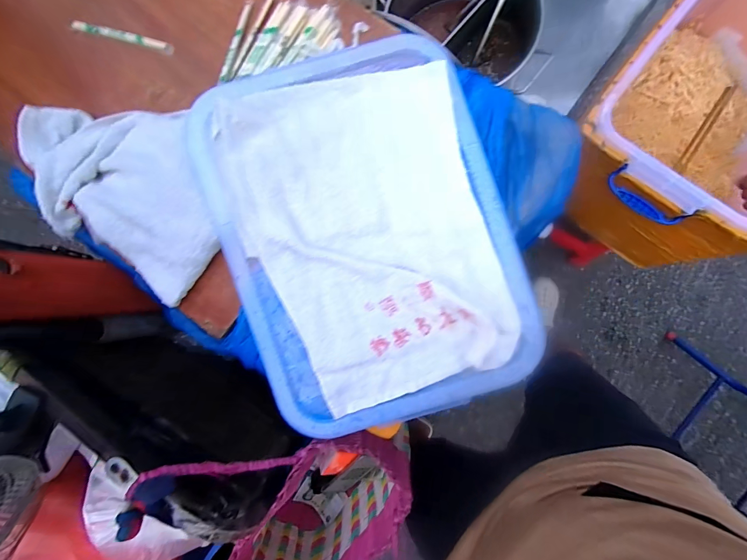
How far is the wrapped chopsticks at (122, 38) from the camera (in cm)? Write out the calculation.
Endpoints: (71, 23), (174, 49)
True size ~ 16.9 cm
Size in the image = sqrt((174 - 71)**2 + (49 - 23)**2) = 106 px
Focal length ~ 330 px
Depth = focal length * true size / size in the image = 330 * 16.9 / 106 = 52.6 cm
